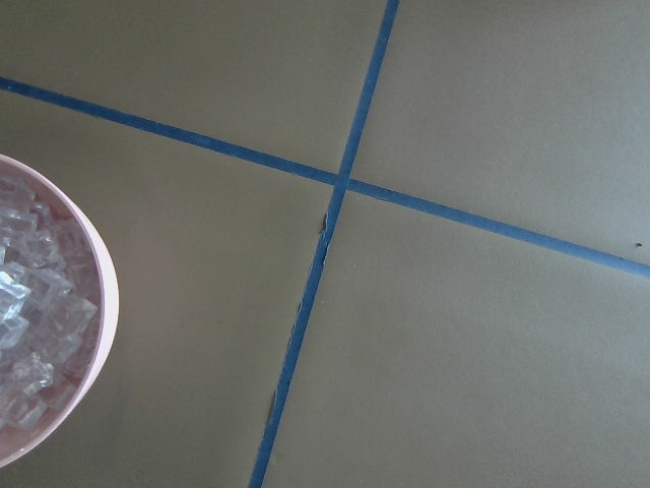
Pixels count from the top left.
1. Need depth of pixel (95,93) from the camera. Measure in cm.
about 39.6cm
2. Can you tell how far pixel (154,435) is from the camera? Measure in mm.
about 374mm
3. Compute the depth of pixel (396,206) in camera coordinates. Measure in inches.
about 15.7in
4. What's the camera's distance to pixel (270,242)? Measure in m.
about 0.391m
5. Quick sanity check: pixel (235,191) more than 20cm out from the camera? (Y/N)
Y
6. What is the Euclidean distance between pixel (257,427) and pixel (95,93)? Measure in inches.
about 12.1in
